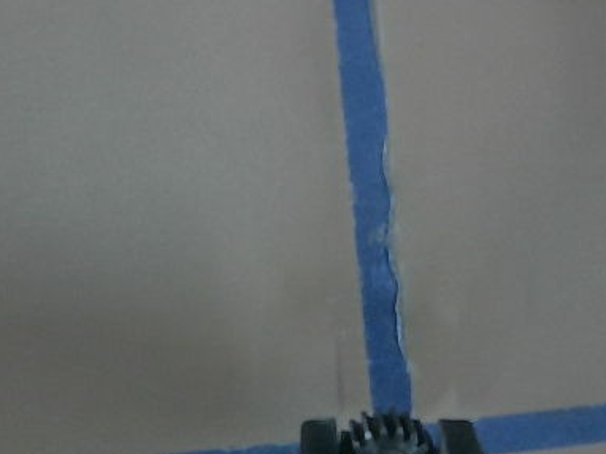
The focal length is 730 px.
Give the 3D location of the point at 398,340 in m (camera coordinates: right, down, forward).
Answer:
(0.024, 0.028, 0.184)

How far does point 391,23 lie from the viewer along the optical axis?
0.17 m

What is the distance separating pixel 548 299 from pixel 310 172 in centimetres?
6.7

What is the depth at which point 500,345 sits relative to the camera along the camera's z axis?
18.4cm

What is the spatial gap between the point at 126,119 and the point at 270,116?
34 mm

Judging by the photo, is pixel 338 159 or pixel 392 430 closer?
pixel 392 430

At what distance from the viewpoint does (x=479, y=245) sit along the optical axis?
180mm

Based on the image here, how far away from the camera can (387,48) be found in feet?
0.56

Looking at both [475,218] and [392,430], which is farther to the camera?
[475,218]

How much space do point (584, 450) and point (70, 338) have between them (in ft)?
0.44

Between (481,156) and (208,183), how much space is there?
66 millimetres

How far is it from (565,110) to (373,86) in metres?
0.05

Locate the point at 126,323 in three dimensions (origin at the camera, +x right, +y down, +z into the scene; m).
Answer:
(-0.044, 0.024, 0.185)

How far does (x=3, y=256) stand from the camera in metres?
0.18

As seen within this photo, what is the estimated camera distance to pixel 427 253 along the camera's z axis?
7.10 inches

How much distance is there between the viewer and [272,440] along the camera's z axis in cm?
19.0

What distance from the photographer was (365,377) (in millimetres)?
186

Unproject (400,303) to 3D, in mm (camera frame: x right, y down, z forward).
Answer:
(24, 19, 183)

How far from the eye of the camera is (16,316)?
185 mm

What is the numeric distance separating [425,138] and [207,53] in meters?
0.06
